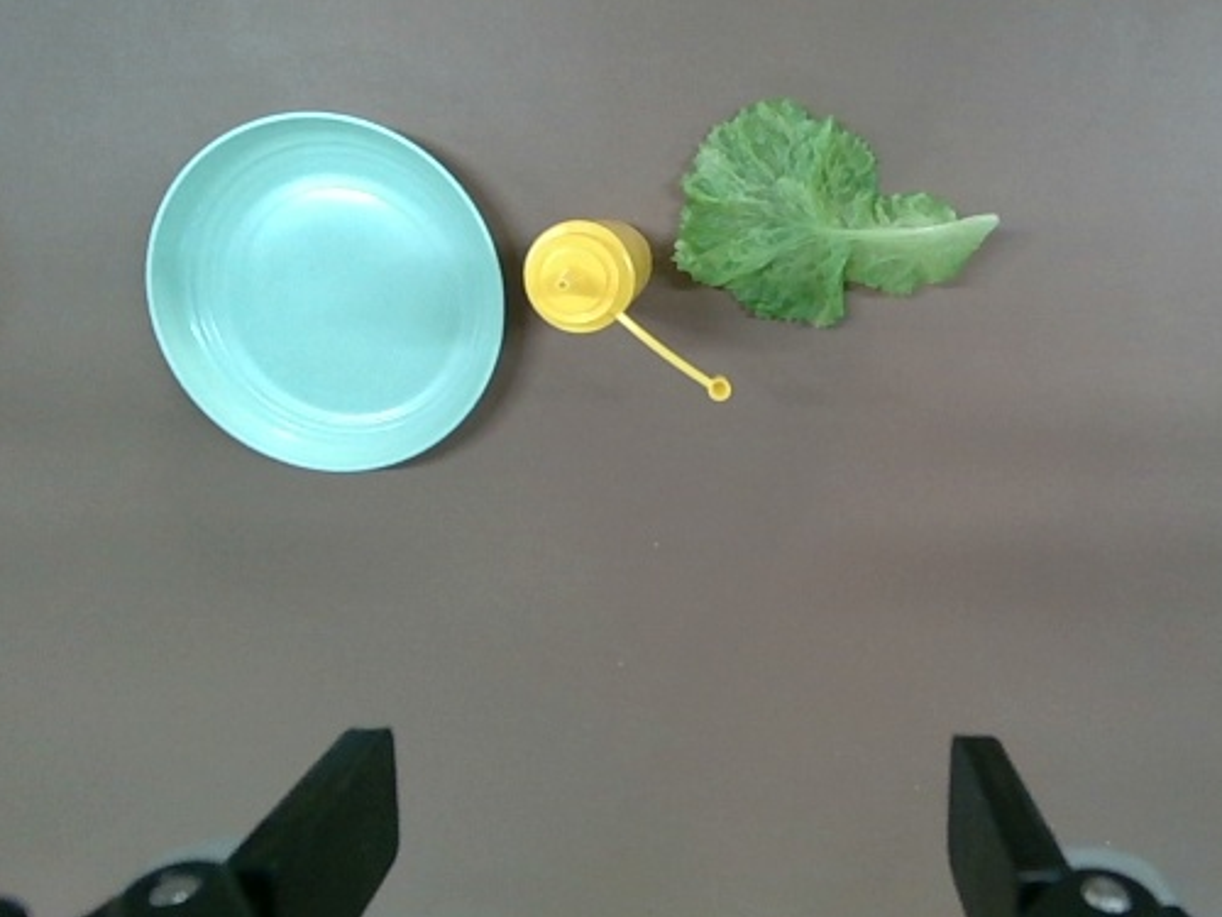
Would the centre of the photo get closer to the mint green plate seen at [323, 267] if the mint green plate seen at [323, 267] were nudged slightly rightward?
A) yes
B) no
A
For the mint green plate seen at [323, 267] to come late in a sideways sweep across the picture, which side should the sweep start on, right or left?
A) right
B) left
A
